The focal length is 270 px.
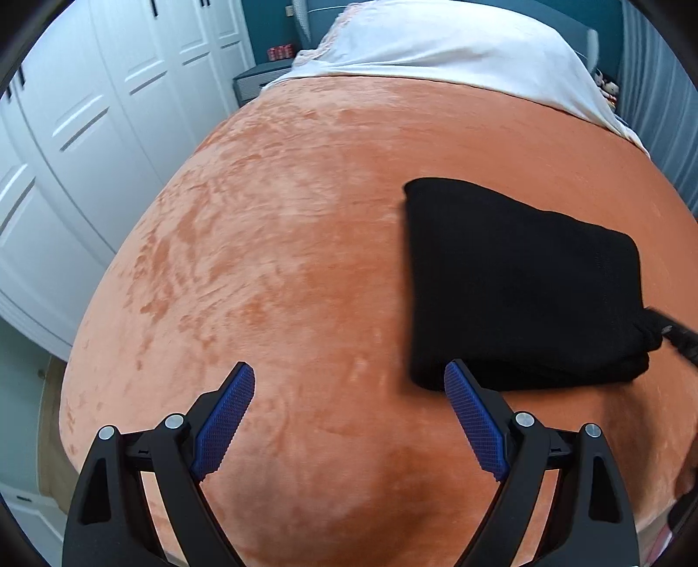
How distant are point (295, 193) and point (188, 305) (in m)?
0.192

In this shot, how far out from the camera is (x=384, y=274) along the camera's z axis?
250 mm

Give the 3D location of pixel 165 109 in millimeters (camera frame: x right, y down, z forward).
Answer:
(-824, -820, 777)

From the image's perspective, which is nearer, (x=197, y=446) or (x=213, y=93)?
(x=197, y=446)

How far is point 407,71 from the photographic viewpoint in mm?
663

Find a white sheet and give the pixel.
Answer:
[458, 52]

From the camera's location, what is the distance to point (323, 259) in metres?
0.266

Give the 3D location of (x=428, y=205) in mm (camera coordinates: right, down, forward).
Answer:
(75, -85, 244)

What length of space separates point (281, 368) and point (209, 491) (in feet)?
0.403

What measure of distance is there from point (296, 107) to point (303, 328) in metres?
0.575

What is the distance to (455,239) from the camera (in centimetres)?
20.8

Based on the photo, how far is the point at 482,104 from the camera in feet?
1.721

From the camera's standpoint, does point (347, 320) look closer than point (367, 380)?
No

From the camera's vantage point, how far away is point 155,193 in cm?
88.7

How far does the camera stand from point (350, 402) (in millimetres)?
187

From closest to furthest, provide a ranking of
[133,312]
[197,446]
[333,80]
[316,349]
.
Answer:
[197,446], [316,349], [133,312], [333,80]

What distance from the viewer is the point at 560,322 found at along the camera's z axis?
156 mm

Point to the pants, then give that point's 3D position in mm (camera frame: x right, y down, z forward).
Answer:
(519, 284), at (127, -7, 175)

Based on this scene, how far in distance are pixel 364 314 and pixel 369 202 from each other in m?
0.149
